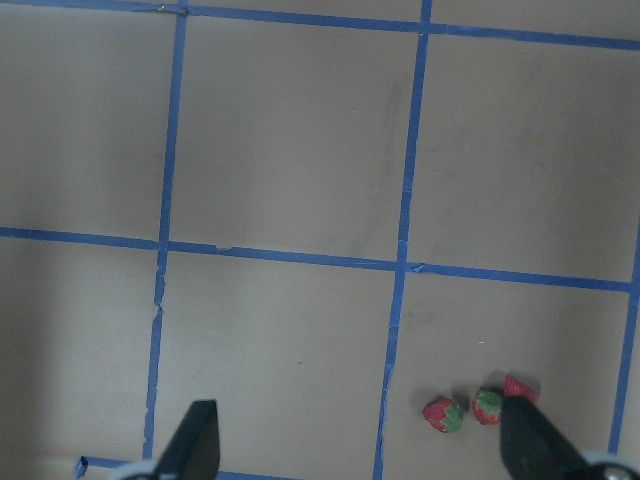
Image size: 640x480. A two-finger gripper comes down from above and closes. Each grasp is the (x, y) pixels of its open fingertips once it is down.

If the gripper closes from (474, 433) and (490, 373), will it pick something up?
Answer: Yes

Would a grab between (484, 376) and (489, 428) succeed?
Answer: Yes

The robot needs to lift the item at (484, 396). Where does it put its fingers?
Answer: [[473, 434], [488, 371]]

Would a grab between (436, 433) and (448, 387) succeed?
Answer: Yes

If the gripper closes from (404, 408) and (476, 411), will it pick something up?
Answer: No

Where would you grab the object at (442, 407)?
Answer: [[436, 387], [445, 433]]

